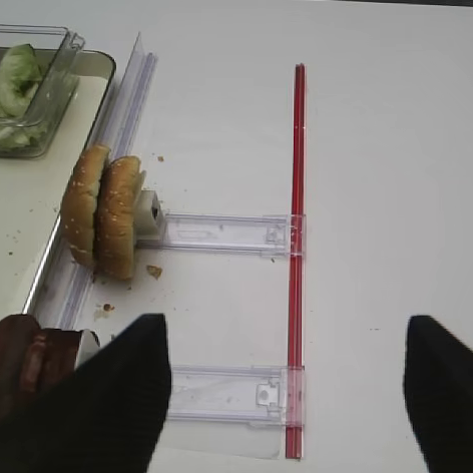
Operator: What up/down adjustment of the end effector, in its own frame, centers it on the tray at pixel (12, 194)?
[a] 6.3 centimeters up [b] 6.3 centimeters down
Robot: b
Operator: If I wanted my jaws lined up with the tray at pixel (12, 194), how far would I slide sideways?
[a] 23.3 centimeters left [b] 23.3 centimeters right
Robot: a
